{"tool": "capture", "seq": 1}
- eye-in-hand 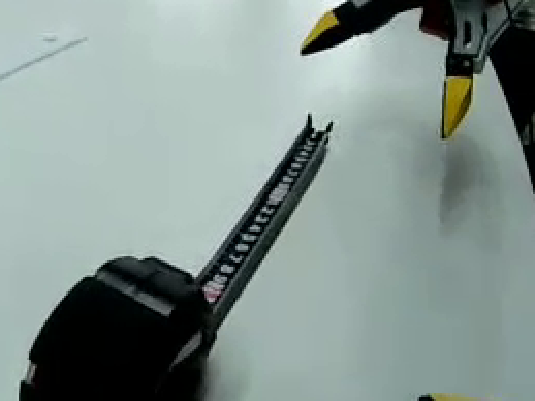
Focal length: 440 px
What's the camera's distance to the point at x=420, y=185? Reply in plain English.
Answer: Depth: 37.5 centimeters.
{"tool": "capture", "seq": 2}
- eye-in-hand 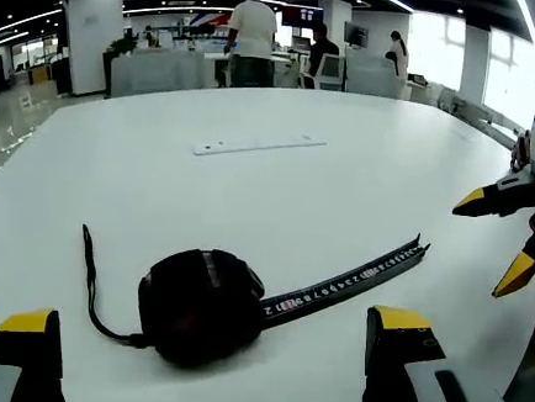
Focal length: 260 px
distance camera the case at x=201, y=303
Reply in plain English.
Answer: It's roughly 13.8 centimeters from the lens.
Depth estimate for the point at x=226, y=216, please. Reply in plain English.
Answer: Around 32.1 centimeters.
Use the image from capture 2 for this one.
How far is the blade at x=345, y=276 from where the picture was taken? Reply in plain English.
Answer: 25.4 centimeters or so.
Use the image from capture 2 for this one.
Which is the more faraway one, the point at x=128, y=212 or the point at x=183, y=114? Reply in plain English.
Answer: That's the point at x=183, y=114.
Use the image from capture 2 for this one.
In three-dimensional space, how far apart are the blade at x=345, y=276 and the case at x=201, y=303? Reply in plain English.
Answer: I get 16.6 centimeters.
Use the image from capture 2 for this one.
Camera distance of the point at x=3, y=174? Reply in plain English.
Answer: Somewhere near 31.7 centimeters.
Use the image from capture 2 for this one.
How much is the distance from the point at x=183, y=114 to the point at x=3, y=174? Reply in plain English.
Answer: About 48.0 centimeters.
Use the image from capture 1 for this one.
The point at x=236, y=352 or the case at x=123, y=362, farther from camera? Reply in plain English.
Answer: That's the point at x=236, y=352.
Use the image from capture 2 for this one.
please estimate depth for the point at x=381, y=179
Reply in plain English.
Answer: Estimated at 45.6 centimeters.
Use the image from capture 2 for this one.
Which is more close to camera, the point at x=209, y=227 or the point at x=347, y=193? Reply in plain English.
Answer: That would be the point at x=209, y=227.
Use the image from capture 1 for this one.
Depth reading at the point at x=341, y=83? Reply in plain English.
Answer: It's 51.5 centimeters away.
